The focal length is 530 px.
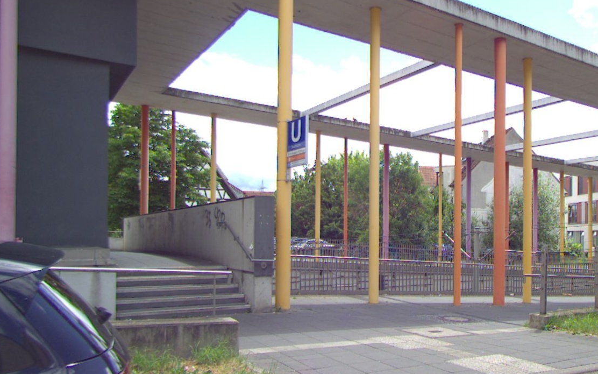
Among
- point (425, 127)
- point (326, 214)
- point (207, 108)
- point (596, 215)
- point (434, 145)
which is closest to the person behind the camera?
point (207, 108)

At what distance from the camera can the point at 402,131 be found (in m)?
24.7

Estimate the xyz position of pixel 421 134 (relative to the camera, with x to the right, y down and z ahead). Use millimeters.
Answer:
(5988, -2443, 25372)

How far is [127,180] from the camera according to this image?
111 ft

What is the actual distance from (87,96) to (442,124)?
16.6 metres

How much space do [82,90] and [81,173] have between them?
4.44ft

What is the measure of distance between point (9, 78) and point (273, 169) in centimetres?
421

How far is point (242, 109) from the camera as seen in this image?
73.0ft

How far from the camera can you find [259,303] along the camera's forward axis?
30.7 ft

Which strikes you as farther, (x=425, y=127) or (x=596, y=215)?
(x=596, y=215)

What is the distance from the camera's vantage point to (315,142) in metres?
24.6

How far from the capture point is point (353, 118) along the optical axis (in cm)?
2356

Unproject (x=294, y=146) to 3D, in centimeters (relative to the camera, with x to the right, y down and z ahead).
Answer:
(-4, -66, 943)

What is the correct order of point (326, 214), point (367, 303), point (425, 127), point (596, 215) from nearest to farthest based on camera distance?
point (367, 303) → point (425, 127) → point (326, 214) → point (596, 215)

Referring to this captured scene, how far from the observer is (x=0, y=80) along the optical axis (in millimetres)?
8537

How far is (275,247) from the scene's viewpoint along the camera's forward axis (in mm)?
9852

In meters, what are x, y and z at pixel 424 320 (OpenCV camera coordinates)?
(2.11, 2.16, 8.59)

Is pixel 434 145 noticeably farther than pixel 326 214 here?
No

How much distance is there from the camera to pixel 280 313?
8.97 meters

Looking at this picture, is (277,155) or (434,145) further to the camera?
(434,145)

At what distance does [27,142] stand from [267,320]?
4.73m

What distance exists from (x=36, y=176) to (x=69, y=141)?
0.75 m

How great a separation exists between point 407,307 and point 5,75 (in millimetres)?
7662
